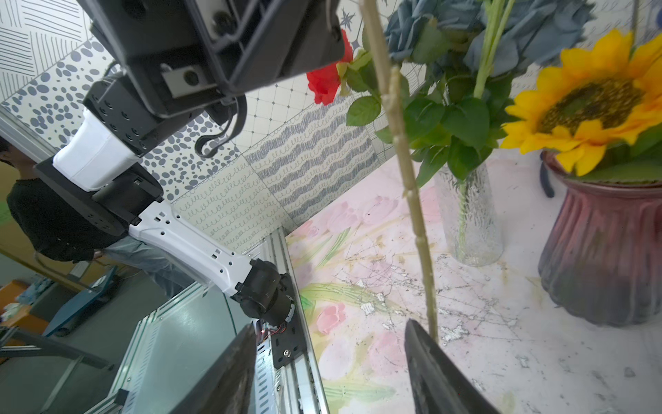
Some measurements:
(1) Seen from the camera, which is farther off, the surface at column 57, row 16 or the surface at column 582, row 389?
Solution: The surface at column 57, row 16.
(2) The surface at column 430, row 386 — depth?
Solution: Approx. 7.3 cm.
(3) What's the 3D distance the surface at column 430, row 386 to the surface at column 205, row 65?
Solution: Approx. 14.0 cm.
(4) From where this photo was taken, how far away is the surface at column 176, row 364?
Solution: Approx. 57.8 cm.
